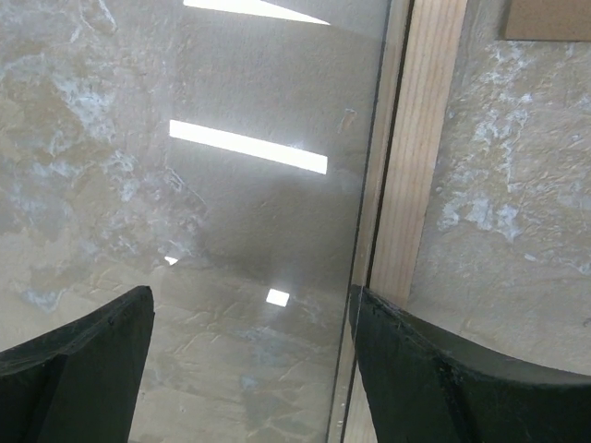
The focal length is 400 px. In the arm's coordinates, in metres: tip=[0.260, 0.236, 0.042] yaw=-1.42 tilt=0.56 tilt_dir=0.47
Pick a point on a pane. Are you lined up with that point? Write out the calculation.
Pane: pixel (114, 145)
Going straight down, the gripper lands at: (263, 271)
Offset right in the picture ≈ -0.062 m
Offset up in the picture ≈ 0.053 m
Picture right, in the arm's axes = (cos(yaw), sin(yaw)) = (cos(-1.42), sin(-1.42)) = (0.150, -0.989)
Picture up, in the arm's axes = (-sin(yaw), cos(yaw)) = (0.989, 0.150)
Move = offset right × picture right + offset up × picture up = -0.062 × (0.150, -0.989) + 0.053 × (0.989, 0.150) = (0.043, 0.069) m
Target = tip + move = (0.260, 0.236) + (0.043, 0.069) = (0.303, 0.305) m
Distance to move = √(0.043² + 0.069²) = 0.081 m
Lined up (within 0.02 m)? 0.081 ≥ 0.02, so no
